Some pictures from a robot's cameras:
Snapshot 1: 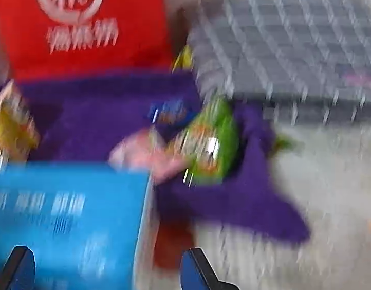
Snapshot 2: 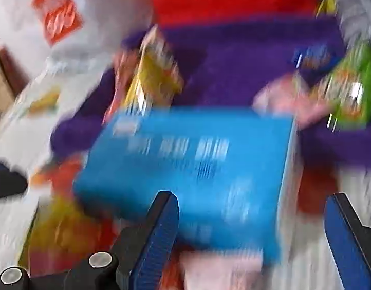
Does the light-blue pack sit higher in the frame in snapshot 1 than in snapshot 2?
No.
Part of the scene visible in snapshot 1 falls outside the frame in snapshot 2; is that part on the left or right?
Right.
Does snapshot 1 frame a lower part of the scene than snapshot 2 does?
No.
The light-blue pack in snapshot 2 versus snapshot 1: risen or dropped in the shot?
Risen.
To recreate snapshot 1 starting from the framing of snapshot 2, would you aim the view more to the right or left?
Right.
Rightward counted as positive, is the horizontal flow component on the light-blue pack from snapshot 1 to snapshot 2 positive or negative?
Positive.
